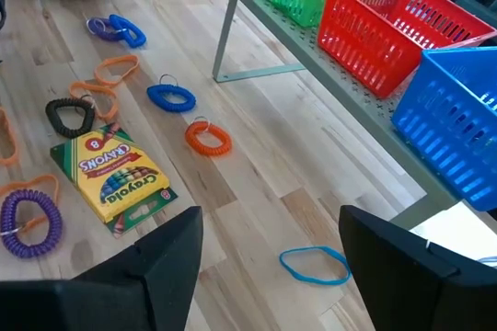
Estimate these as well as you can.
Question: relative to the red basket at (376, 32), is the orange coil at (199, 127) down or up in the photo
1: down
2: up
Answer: 1

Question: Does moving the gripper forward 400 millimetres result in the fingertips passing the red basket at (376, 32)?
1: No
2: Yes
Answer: 2

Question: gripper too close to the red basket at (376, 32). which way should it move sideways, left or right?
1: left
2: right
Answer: 1

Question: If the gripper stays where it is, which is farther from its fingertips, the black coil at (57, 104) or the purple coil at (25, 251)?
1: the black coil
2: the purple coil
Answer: 1

